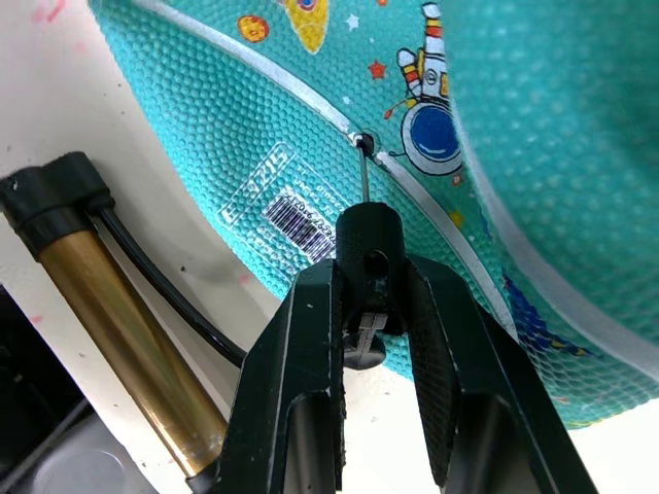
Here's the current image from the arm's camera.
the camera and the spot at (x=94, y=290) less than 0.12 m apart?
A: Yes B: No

B

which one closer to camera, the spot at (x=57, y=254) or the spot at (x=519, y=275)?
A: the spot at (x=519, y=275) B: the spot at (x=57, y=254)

A

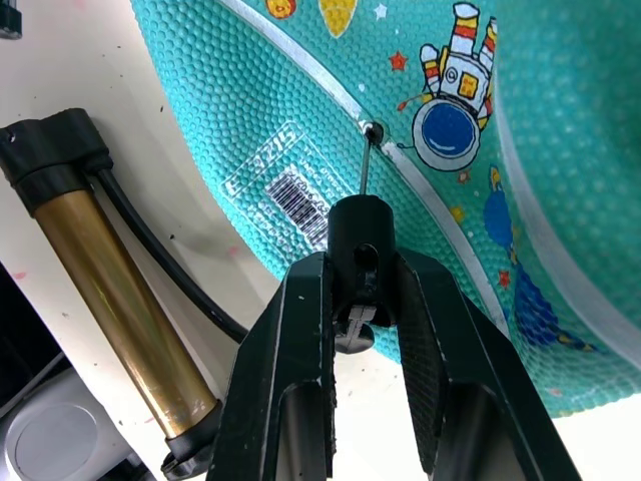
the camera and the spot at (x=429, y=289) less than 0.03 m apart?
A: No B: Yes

A

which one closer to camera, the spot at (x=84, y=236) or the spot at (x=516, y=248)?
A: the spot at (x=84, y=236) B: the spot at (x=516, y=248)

B

